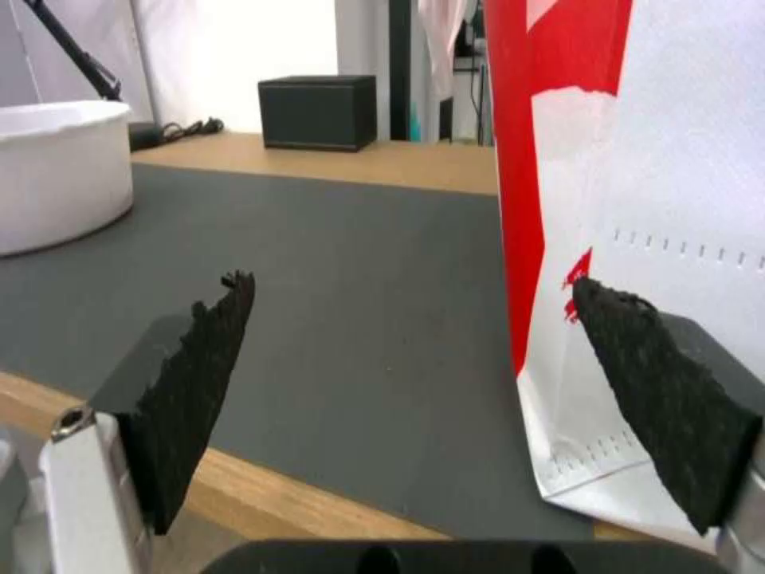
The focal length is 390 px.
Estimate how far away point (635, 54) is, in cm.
13.2
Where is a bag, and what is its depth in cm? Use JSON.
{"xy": [630, 100], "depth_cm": 13.6}
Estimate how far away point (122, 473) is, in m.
0.071
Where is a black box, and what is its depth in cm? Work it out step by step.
Pixel: (309, 112)
Endpoints: (260, 113), (376, 113)
Span in pixels = 376 - 260 = 116 px
Real span ≈ 22.8 cm
Depth = focal length * real span / span in pixels = 390 * 22.8 / 116 = 76.7 cm
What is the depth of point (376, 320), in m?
0.307
